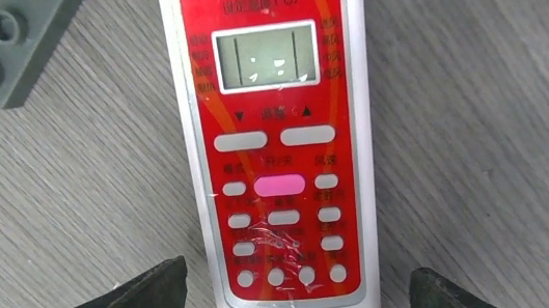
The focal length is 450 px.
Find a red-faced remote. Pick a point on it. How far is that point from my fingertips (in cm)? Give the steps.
Where the fingertips would meet: at (295, 273), depth: about 14.9 cm
Red-faced remote: at (277, 170), depth: about 12.9 cm
Forward = object depth - fingertip depth = 12.9 - 14.9 = -2.0 cm
Right of the fingertips: about -0.5 cm
Down from the fingertips: about -3.2 cm
Straight-line distance = sqrt(forward^2 + right^2 + down^2) = sqrt((-2.0)^2 + (-0.5)^2 + (-3.2)^2) = 3.8 cm
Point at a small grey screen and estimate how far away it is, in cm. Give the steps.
Location: (268, 60)
Edge pixels: (216, 63), (317, 51)
Size in the image = sqrt((317 - 216)^2 + (63 - 51)^2) = 102 px
Real size: about 2.7 cm
Distance = focal length * real size / size in the image = 450 * 2.7 / 102 = 11.9 cm
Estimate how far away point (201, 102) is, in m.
0.12
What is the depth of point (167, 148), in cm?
14.6
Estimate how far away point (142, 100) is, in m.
0.14
